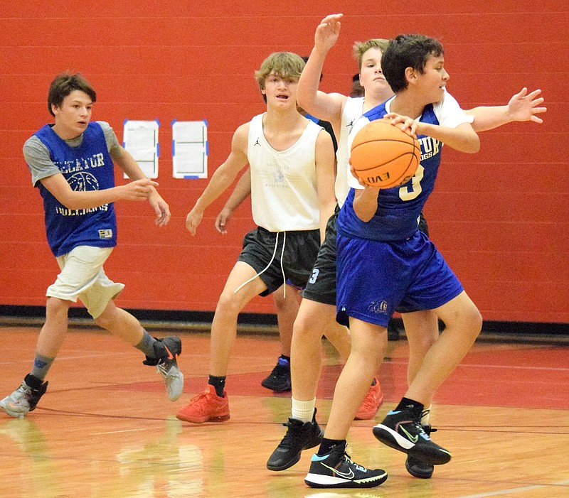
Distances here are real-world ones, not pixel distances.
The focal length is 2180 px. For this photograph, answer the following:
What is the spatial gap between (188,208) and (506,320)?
3012 mm

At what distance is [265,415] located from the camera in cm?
1079

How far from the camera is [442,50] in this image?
7.87 meters

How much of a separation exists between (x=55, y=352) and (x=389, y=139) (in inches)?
169

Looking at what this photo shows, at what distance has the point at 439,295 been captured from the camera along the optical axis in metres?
7.89

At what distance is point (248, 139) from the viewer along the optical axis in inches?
428

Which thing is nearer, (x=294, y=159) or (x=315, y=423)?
(x=315, y=423)

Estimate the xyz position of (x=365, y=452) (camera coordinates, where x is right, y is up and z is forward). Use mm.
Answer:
(334, -841, 8992)

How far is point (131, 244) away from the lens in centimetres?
1881

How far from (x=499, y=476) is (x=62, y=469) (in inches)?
65.4

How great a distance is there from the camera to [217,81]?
59.8 feet

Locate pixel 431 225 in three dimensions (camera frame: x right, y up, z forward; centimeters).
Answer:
(116, 19, 1723)

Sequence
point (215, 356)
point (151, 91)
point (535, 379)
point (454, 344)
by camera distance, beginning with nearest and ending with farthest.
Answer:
point (454, 344), point (215, 356), point (535, 379), point (151, 91)

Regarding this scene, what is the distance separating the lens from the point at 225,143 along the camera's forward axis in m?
18.2

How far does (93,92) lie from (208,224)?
6775 mm

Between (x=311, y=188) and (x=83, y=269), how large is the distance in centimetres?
133

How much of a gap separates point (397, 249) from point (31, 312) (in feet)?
39.2

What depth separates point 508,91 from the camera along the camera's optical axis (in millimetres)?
16781

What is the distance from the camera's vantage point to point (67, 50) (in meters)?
18.9

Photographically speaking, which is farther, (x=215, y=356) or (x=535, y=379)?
(x=535, y=379)

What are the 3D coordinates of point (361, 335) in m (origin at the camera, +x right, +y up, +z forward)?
(0.28, -0.31, 7.81)

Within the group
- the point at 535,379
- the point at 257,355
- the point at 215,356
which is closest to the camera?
the point at 215,356

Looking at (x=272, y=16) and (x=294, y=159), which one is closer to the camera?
(x=294, y=159)
